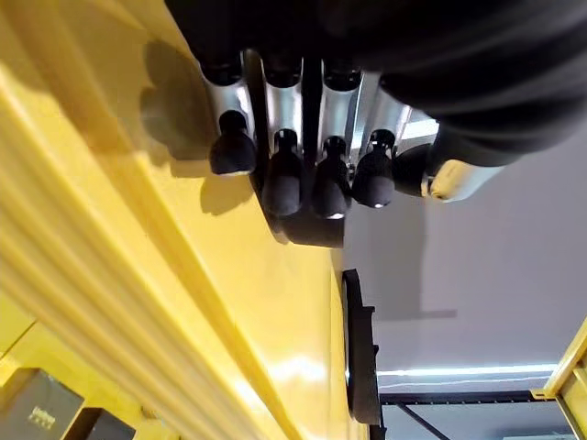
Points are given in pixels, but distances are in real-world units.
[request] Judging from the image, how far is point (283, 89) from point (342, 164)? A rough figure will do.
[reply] 3cm
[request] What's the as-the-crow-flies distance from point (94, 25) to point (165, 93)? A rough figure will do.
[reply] 2cm
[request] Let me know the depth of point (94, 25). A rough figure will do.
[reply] 7cm
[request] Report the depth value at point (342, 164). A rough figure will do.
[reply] 10cm
